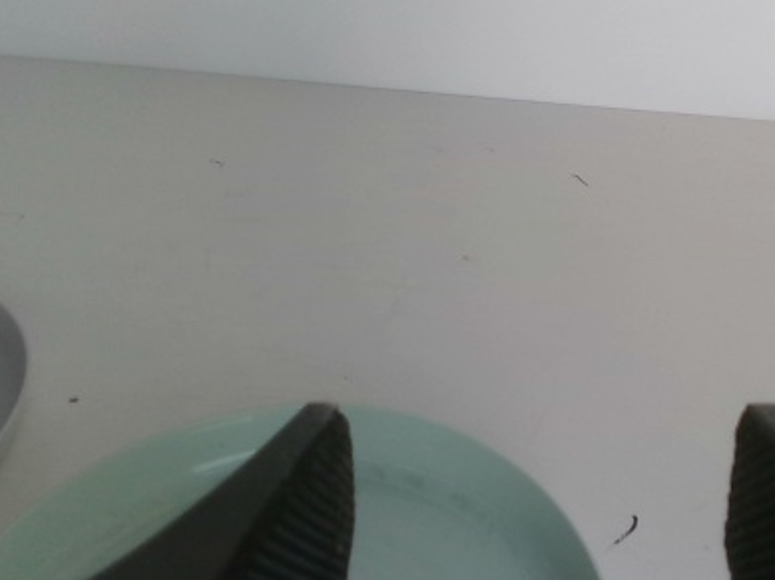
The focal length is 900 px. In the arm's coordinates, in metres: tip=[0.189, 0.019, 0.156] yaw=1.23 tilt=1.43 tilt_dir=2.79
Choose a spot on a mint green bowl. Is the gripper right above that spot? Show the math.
Mint green bowl: pixel (421, 483)
Spot straight below the gripper: below the image
Offset right in the image ~ -0.025 m
Offset up in the image ~ 0.148 m
Image right, in the arm's axes = (cos(yaw), sin(yaw)) = (cos(1.23), sin(1.23)) = (0.334, 0.942)
Image up, in the arm's axes = (-sin(yaw), cos(yaw)) = (-0.942, 0.334)
Move = offset right * image right + offset up * image up = -0.025 * (0.334, 0.942) + 0.148 * (-0.942, 0.334) = (-0.148, 0.026) m
Target = tip + move = (0.189, 0.019) + (-0.148, 0.026) = (0.041, 0.045) m
Distance to move = sqrt((-0.148)**2 + 0.026**2) = 0.150 m
Lined up (within 0.02 m)? 0.150 >= 0.02, so no
